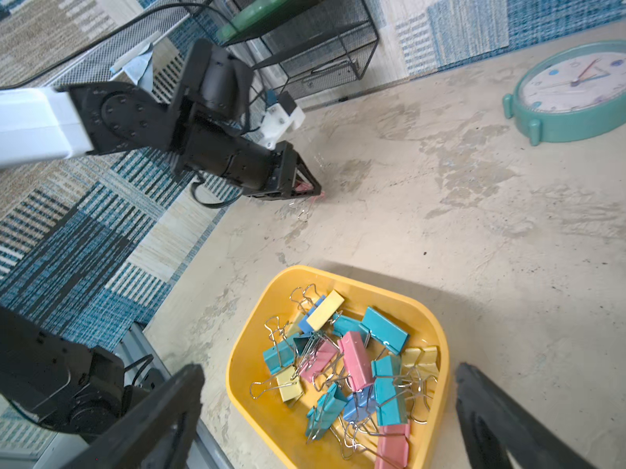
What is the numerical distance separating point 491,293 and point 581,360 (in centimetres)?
8.1

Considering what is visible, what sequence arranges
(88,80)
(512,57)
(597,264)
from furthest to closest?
1. (88,80)
2. (512,57)
3. (597,264)

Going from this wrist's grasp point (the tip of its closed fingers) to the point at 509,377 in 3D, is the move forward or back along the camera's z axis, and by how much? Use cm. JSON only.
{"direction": "forward", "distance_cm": 12.8}

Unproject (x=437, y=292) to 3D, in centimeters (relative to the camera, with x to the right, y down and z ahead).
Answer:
(14.6, 6.3, 30.0)

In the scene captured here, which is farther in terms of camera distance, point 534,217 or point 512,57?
point 512,57

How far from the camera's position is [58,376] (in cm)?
31.6

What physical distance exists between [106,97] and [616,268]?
480mm

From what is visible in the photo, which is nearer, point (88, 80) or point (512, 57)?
point (512, 57)

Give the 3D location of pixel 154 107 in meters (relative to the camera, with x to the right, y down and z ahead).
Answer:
(-0.153, -0.116, 0.265)

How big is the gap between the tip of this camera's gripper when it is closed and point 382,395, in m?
0.18

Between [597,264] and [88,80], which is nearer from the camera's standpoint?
[597,264]

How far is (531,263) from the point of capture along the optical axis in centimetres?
25.8

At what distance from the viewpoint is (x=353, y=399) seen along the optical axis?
0.909 feet

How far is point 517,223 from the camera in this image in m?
0.29

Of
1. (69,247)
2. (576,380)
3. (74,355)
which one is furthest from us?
(69,247)

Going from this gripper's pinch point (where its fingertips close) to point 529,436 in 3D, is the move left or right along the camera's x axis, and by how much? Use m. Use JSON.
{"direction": "right", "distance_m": 0.045}

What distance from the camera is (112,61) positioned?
0.58 meters

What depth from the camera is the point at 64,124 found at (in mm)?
244

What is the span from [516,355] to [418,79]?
1.784 feet

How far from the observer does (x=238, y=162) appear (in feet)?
1.09

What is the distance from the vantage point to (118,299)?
26.52 inches

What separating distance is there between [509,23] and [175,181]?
80.4 cm

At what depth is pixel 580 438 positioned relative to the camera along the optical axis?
0.18 meters

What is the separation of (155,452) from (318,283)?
279 millimetres

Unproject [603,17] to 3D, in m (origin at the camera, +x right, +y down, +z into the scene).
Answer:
(0.457, -0.318, 0.382)

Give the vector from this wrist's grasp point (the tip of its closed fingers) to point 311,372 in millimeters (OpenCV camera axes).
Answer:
(-7, 108, 231)

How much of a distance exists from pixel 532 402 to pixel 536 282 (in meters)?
0.10
